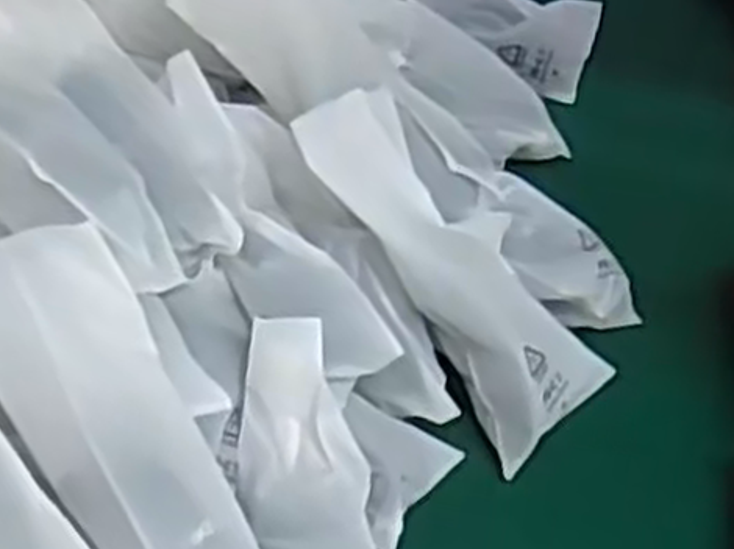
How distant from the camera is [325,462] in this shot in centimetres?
42.0

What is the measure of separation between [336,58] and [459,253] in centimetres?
8.6

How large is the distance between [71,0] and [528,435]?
0.23m

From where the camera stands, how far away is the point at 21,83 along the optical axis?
42.5cm

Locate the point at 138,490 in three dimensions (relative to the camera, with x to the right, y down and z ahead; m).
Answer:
(-0.070, 0.066, 0.383)

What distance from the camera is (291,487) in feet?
1.37

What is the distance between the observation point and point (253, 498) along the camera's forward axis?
41.7 centimetres

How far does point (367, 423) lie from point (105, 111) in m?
0.14

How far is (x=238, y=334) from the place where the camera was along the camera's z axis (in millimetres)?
435

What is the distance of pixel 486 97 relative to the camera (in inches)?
20.75

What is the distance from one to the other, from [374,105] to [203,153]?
64 millimetres

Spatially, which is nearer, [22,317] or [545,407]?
[22,317]

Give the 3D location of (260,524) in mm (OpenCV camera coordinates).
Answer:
(-35, 83, 412)

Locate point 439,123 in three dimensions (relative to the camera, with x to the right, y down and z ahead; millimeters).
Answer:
(28, -59, 478)

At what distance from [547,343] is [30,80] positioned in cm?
20.5

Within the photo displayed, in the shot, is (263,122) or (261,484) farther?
(263,122)

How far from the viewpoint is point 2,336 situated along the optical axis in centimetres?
39.1

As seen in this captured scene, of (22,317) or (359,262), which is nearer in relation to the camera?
(22,317)

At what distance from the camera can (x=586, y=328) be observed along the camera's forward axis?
1.595 feet

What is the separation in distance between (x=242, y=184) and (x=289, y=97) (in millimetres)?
37

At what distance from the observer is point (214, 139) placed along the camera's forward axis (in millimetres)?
440
